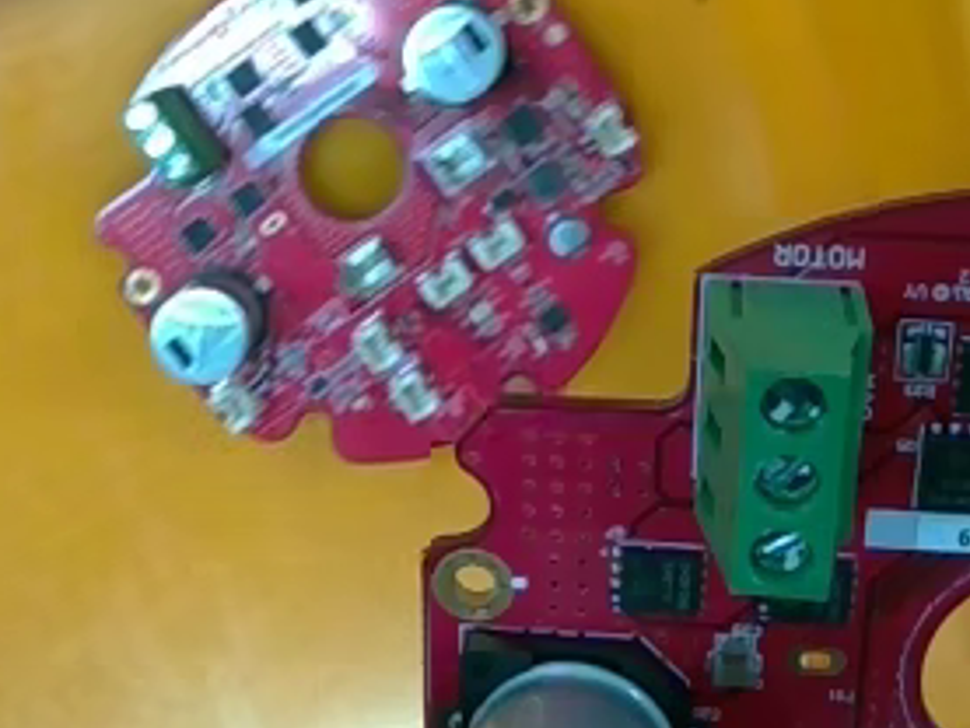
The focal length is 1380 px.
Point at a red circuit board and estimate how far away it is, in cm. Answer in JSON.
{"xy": [495, 236], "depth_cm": 23.9}
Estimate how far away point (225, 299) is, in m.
0.23
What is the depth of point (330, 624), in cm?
27.0
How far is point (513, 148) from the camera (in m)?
0.24
